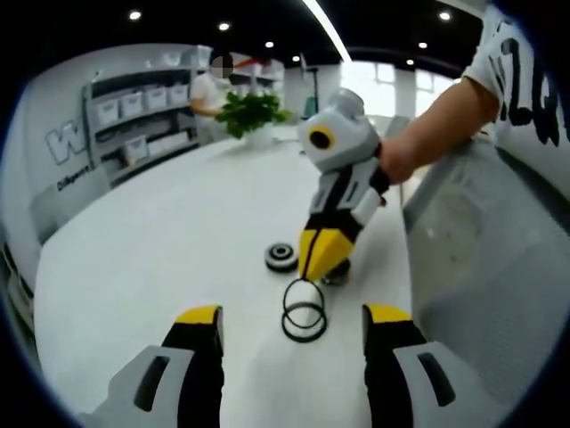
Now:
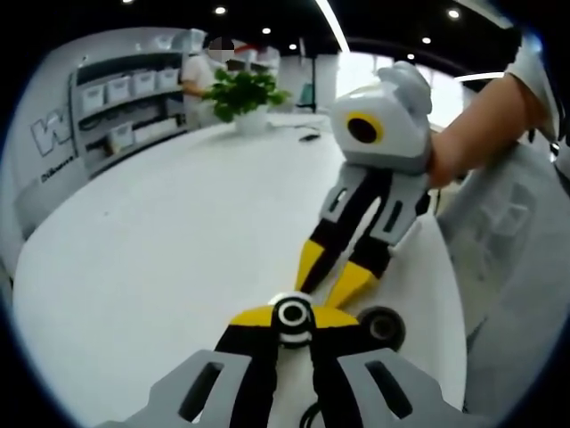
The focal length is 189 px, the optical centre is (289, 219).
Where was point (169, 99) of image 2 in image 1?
[180, 113]
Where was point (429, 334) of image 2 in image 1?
[375, 276]
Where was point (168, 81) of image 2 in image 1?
[179, 97]
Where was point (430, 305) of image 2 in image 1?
[379, 259]
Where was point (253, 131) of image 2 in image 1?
[260, 146]
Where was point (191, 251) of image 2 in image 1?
[219, 229]
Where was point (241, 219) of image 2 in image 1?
[253, 210]
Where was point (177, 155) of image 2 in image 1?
[196, 167]
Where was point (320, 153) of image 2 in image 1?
hidden
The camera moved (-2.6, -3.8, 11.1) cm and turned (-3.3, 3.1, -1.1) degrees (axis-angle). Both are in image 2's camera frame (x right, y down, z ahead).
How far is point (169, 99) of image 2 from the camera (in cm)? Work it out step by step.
Same point in image 1: (180, 113)
Lens distortion: too large to triangulate
Estimated depth ≈ 190.9 cm
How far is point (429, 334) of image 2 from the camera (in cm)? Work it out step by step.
Same point in image 1: (375, 276)
Lens distortion: too large to triangulate
Estimated depth ≈ 10.4 cm
